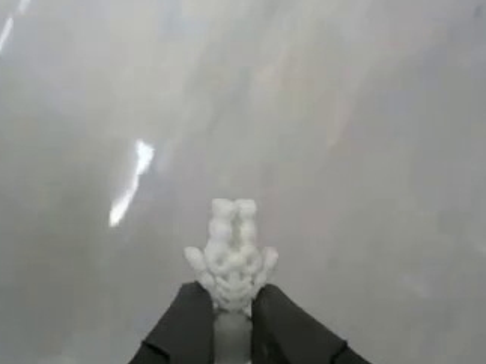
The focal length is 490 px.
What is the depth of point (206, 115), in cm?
15.3
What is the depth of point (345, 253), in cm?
16.9
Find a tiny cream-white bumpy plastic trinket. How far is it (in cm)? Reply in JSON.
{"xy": [229, 253], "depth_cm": 10.2}
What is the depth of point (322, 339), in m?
0.079
